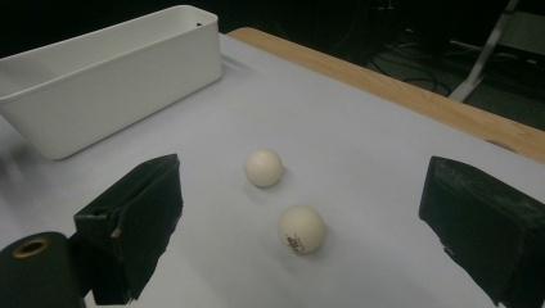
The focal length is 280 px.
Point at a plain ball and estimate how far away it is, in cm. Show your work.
Location: (264, 167)
Endpoints: (244, 167), (282, 167)
Size in the image = 282 - 244 = 38 px
Actual size ~ 3.7 cm
Depth = focal length * actual size / size in the image = 280 * 3.7 / 38 = 27.3 cm
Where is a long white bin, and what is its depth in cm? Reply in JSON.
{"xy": [84, 85], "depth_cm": 30.1}
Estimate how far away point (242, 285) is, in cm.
22.6
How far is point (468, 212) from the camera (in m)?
0.07
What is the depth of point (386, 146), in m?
0.33
